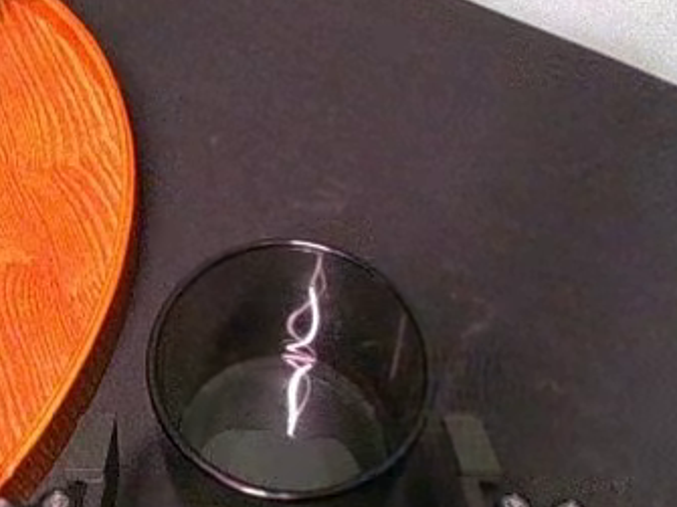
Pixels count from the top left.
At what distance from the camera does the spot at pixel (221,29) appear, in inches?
13.4
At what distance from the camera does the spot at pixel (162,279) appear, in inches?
10.3
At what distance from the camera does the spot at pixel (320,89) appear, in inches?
12.7
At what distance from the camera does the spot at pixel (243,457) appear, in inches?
8.9
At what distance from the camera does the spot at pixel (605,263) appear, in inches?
11.1
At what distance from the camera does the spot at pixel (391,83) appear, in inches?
12.9
